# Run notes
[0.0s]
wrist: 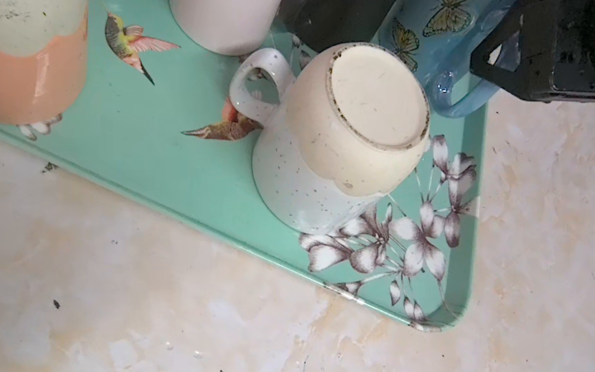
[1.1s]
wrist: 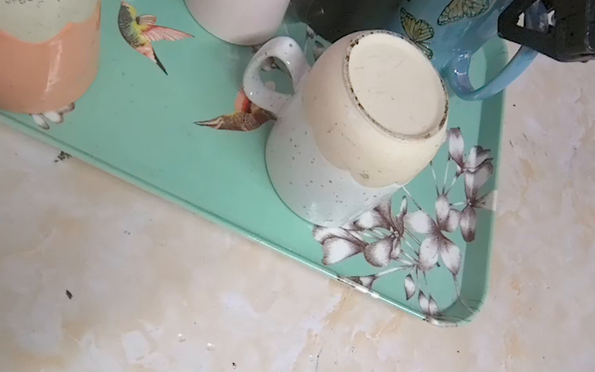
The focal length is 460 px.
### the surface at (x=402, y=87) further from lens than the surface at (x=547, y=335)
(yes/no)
No

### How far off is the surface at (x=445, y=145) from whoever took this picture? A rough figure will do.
16 inches

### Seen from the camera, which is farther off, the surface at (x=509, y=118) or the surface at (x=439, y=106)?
The surface at (x=509, y=118)

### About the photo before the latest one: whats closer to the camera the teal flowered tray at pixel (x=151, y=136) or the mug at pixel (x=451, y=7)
The teal flowered tray

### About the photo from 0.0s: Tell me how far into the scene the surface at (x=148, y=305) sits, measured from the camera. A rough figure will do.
11 inches

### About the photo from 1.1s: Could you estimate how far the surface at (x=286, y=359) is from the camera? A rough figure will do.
11 inches

